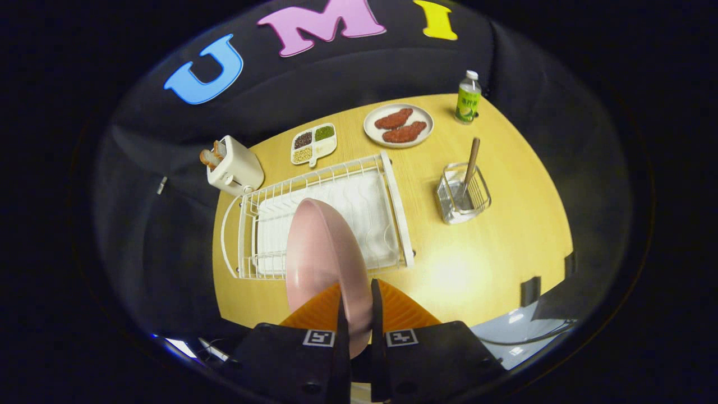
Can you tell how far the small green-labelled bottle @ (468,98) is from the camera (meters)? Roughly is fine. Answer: 0.33
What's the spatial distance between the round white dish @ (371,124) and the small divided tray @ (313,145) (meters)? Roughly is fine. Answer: 0.19
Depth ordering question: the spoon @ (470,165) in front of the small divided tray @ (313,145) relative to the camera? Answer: Yes
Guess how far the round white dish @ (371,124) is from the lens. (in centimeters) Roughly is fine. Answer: 50
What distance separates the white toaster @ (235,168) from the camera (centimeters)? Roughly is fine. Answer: 41
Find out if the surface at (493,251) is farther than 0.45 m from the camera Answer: No
